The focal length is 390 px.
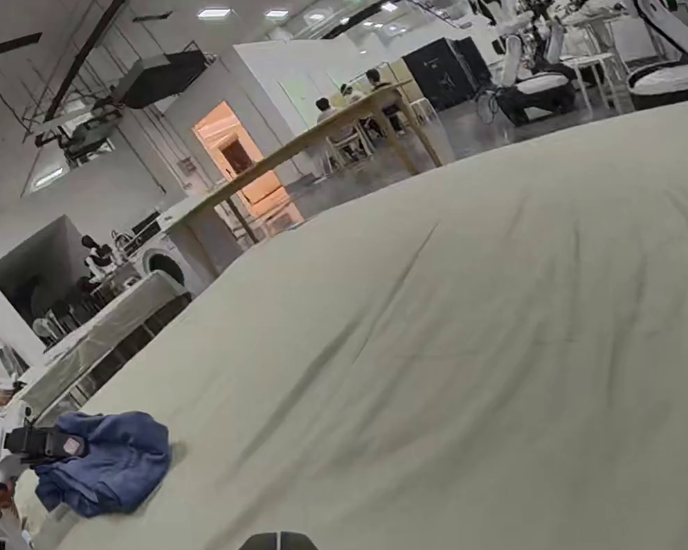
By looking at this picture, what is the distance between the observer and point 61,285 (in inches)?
250.68

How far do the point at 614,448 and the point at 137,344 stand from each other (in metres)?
2.15

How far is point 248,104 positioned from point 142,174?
2.66 meters

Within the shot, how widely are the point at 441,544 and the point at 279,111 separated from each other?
24.429 feet

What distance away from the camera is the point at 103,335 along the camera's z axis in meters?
1.64

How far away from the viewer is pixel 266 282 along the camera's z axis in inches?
34.21

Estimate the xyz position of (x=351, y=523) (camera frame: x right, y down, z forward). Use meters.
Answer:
(0.010, 0.153, 0.211)

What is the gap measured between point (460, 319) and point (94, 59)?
351.23 inches

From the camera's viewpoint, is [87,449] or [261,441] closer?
[261,441]

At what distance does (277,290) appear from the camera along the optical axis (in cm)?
76.0

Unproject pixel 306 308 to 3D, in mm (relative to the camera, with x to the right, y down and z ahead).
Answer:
(-56, 50, 592)

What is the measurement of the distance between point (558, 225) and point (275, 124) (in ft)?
23.80

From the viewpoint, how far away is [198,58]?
21.508 feet

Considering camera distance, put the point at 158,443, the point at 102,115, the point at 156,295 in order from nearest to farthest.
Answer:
1. the point at 158,443
2. the point at 156,295
3. the point at 102,115

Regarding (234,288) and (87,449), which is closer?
(87,449)

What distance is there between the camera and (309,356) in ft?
1.46

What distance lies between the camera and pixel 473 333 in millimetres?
335

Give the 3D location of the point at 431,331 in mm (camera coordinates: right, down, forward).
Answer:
(84, 51, 368)

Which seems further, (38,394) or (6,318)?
(6,318)

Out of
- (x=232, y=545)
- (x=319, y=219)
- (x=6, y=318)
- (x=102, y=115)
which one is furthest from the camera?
(x=102, y=115)

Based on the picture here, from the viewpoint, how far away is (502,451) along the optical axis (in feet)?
0.70

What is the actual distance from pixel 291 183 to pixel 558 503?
774.1cm

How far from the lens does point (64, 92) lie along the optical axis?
4.63 m
